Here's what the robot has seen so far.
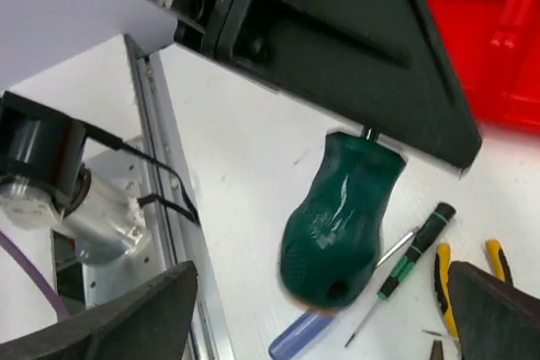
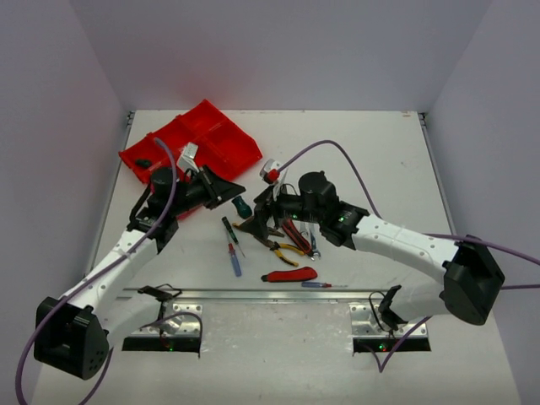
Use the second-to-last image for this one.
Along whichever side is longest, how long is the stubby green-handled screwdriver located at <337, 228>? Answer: 2.2in
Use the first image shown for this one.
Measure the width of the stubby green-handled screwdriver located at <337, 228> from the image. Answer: 1.1in
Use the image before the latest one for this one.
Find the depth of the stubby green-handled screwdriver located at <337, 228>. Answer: 5.3in
